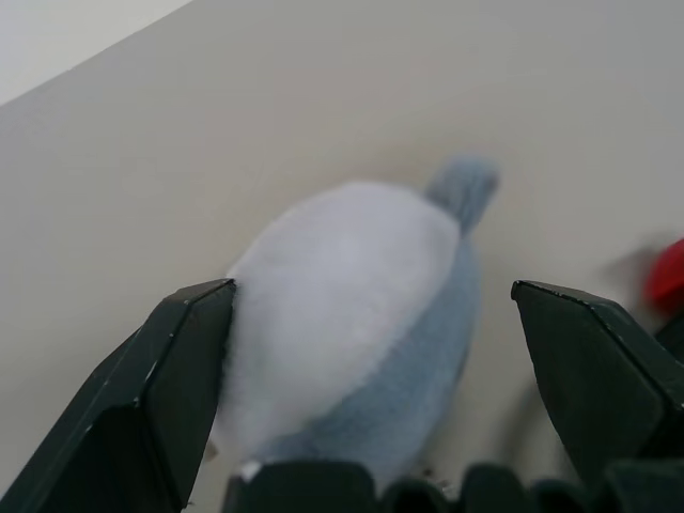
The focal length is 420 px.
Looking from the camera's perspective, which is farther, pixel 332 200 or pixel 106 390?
pixel 332 200

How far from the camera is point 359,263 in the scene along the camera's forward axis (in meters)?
0.096

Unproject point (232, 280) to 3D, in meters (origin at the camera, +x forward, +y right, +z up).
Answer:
(0.098, -0.025, -0.005)

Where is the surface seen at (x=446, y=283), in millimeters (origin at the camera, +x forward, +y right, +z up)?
(102, 25, -6)

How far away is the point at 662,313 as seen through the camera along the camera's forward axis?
126 millimetres

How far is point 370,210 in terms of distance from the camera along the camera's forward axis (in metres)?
0.107

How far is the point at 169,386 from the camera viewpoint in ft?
0.214

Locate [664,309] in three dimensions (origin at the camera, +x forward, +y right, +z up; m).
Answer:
(0.126, 0.098, -0.015)

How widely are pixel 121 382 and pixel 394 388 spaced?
0.169 ft

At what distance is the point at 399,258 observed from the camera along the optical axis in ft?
0.324

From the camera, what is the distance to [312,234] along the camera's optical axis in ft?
0.331

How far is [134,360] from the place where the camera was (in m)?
0.065

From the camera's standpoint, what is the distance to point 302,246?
3.89 inches

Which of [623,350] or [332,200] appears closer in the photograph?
[623,350]

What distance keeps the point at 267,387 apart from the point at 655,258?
129 millimetres

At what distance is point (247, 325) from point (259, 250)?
21 millimetres

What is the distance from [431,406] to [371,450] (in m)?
0.017

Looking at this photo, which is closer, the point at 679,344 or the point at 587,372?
the point at 587,372

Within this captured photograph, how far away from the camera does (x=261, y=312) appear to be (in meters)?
0.092

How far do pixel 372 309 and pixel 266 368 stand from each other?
0.025 meters

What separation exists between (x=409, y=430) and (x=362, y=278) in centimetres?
3.4
